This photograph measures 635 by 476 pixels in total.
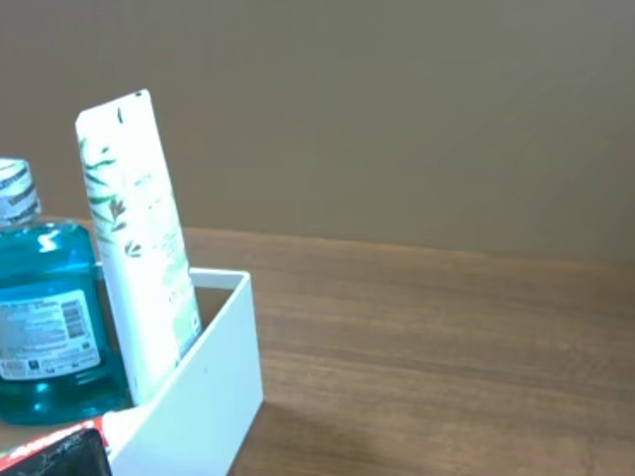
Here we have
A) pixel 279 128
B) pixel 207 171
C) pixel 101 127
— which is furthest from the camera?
pixel 207 171

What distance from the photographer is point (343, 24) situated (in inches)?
21.85

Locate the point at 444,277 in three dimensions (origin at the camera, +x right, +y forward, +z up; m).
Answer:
(0.131, 0.557, -0.040)

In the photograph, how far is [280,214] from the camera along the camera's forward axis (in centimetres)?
66.6

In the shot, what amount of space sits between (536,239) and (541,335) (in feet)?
0.540

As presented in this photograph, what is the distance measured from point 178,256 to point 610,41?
43.1cm

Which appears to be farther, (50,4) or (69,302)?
(50,4)

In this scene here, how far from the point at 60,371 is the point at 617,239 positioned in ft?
1.724

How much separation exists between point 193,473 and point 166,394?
0.060m

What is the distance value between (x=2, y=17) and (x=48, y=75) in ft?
0.238

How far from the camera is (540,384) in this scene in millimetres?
393

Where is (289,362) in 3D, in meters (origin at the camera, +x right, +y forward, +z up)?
(-0.021, 0.439, -0.098)

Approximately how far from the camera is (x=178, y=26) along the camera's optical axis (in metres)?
0.608

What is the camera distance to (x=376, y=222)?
0.635 m

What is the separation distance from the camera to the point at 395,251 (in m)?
0.619

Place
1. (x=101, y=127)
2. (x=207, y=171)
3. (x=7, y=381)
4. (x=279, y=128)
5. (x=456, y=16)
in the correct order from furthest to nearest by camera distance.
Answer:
(x=207, y=171), (x=279, y=128), (x=456, y=16), (x=7, y=381), (x=101, y=127)

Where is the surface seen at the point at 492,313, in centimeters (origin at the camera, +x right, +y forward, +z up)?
(16.0, 48.9, -6.8)

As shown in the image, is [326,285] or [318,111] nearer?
[326,285]

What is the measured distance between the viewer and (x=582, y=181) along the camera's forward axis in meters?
0.546

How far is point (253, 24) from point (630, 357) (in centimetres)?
47.5

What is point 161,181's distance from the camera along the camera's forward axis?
31.7cm

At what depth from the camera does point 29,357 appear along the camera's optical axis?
0.363 meters

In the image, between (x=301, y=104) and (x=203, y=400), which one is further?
(x=301, y=104)
